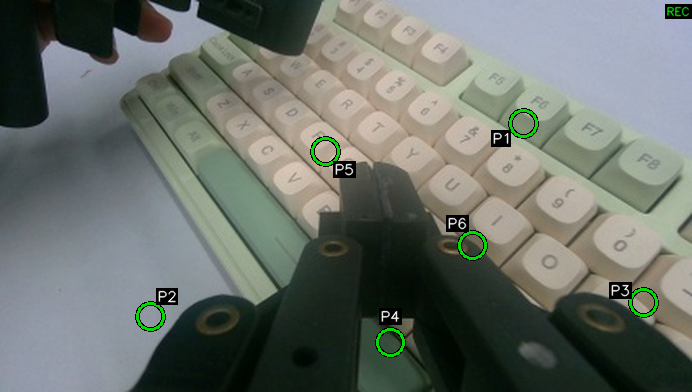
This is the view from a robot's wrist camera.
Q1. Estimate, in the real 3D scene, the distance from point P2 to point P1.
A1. 16.1 centimetres.

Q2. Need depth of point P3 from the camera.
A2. 9.6 centimetres.

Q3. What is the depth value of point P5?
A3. 13.7 centimetres.

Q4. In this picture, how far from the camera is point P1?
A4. 12.8 centimetres.

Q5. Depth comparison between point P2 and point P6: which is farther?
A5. Point P2.

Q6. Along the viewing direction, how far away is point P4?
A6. 10.1 centimetres.

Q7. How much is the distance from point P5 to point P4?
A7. 7.2 centimetres.

